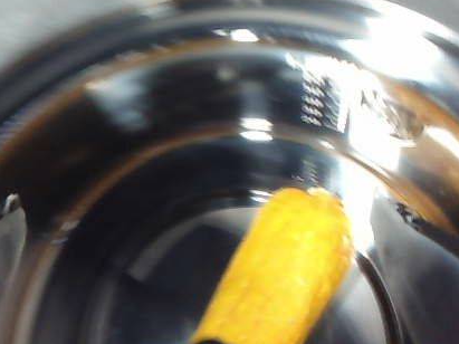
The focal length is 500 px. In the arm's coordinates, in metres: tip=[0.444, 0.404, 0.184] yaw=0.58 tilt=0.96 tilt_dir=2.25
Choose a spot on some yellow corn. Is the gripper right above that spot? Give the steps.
Yellow corn: at (283, 284)
Where the gripper would land: (225, 280)
Error right in the picture ≈ 0.022 m
Error up in the picture ≈ -0.003 m
Picture right, in the arm's axes = (cos(yaw), sin(yaw)) = (cos(0.58), sin(0.58)) = (0.836, 0.548)
Picture up, in the arm's axes = (-sin(yaw), cos(yaw)) = (-0.548, 0.836)
Move = error right · picture right + error up · picture up = 0.022 · (0.836, 0.548) + (-0.003) · (-0.548, 0.836) = (0.020, 0.010) m
New position = tip + move = (0.444, 0.404) + (0.020, 0.010) = (0.464, 0.414) m
Length of the move = √(0.020² + 0.010²) = 0.022 m
Lined up (within 0.02 m)? 0.022 ≥ 0.02, so no
